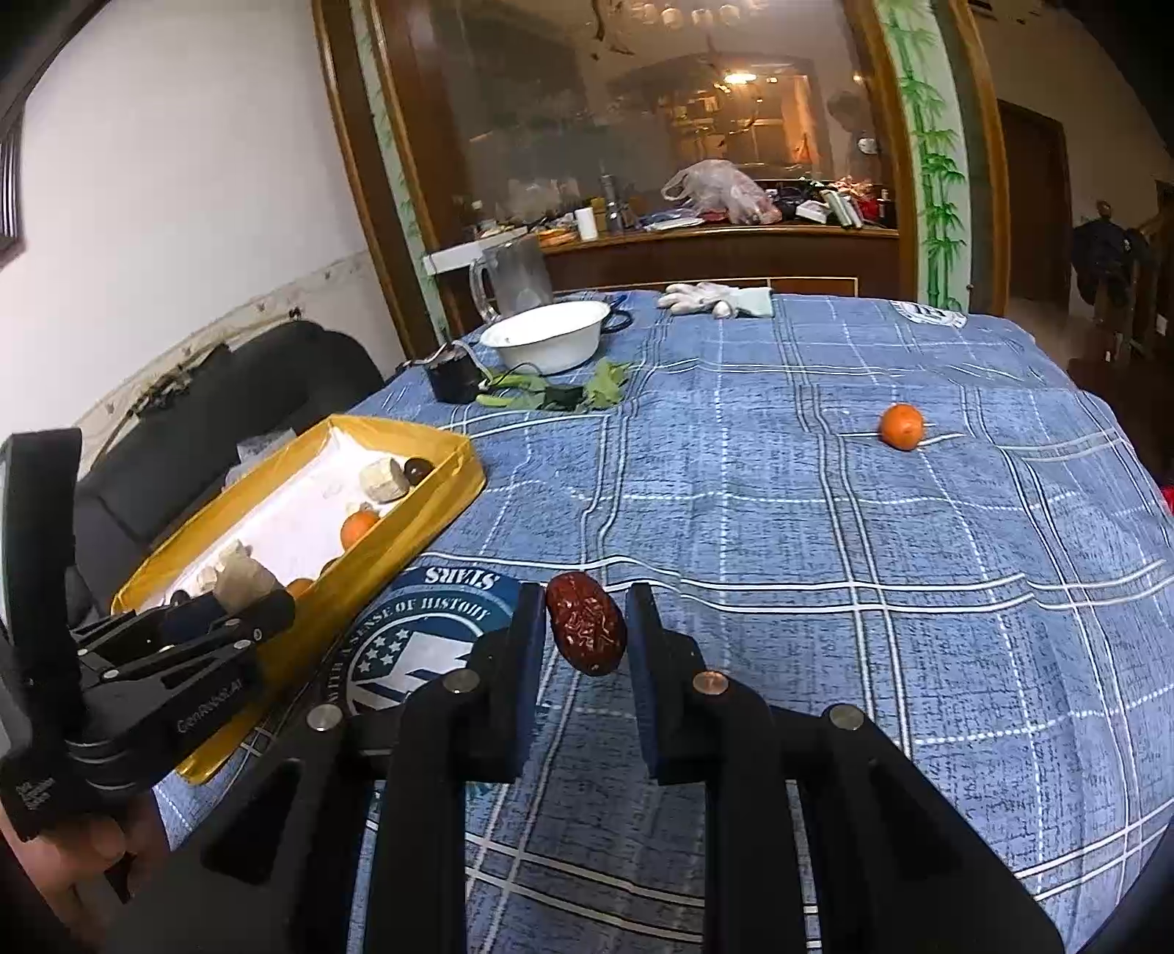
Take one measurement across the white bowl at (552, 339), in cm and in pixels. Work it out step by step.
Real size ≈ 11.7 cm
Opposite edges: (498, 354), (601, 325)
Size in the image = √((601 − 498)² + (354 − 325)²) = 107 px
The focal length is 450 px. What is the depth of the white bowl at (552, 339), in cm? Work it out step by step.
Distance = focal length × real size / size in the image = 450 × 11.7 / 107 = 49.2 cm
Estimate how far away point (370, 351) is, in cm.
148.9
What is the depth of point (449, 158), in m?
1.080
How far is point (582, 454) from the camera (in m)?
0.333
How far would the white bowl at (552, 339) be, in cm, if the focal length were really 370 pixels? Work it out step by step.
Distance = focal length × real size / size in the image = 370 × 11.7 / 107 = 40.5 cm
